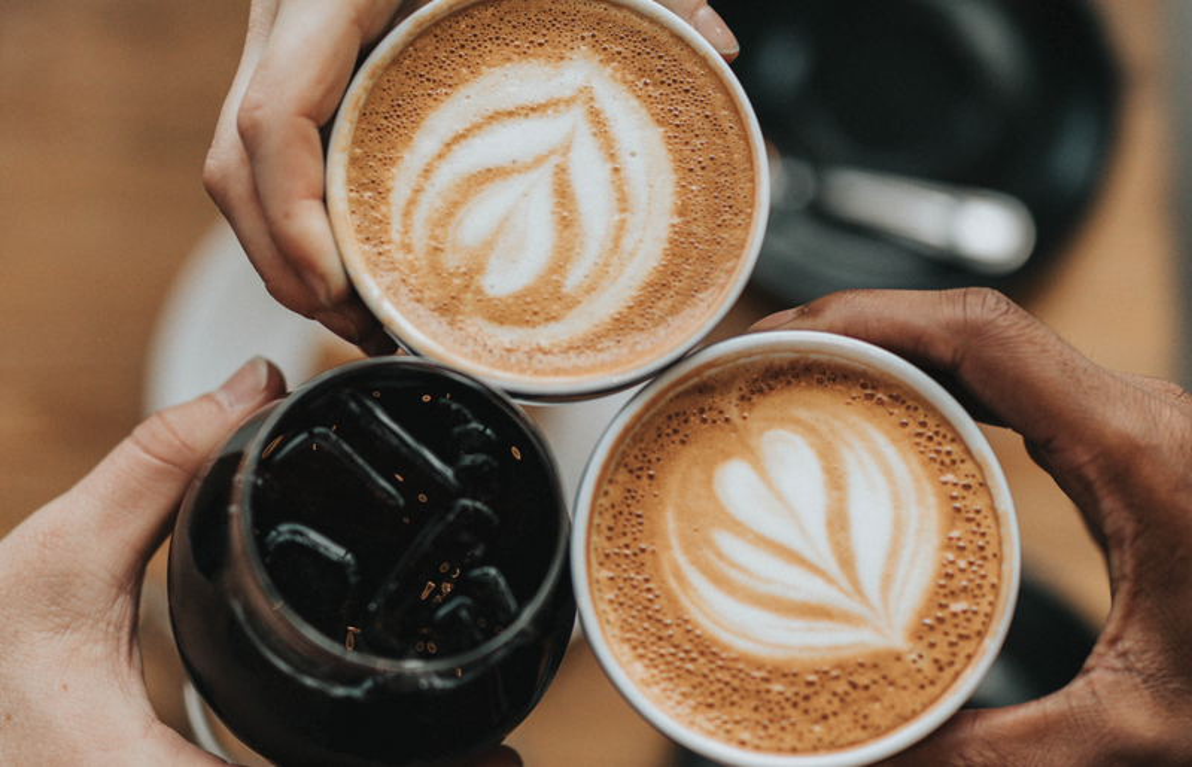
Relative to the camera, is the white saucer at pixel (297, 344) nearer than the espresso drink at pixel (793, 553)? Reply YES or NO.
NO
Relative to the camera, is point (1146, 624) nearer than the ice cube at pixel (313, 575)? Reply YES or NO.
NO
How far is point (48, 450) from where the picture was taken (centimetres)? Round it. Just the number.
34
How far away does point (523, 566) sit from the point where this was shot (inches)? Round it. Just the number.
8
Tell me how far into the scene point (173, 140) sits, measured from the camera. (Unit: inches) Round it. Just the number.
13
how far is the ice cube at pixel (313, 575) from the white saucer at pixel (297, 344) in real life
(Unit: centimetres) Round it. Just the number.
14
